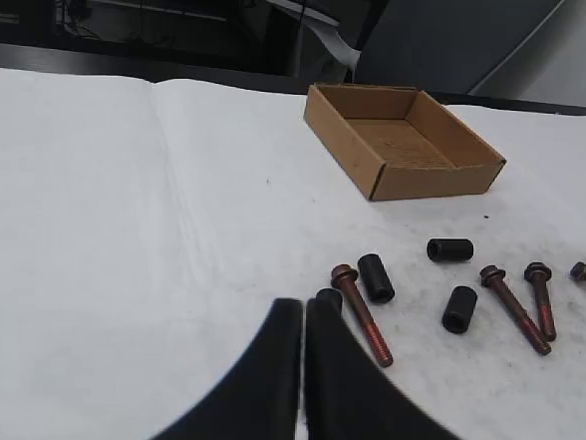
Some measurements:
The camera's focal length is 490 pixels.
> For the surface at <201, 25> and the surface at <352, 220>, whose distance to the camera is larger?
The surface at <201, 25>.
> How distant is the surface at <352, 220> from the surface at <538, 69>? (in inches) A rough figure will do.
~31 inches.
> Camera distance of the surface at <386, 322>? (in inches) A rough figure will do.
~13 inches.
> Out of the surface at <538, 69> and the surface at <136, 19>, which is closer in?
The surface at <538, 69>.
